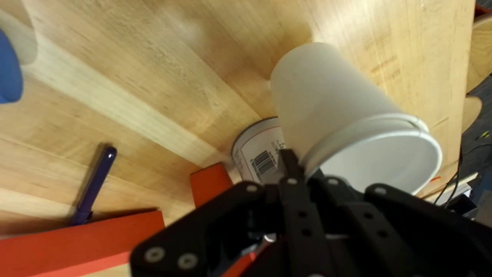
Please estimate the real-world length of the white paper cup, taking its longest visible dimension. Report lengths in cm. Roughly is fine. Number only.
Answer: 13
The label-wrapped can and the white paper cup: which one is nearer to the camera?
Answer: white paper cup
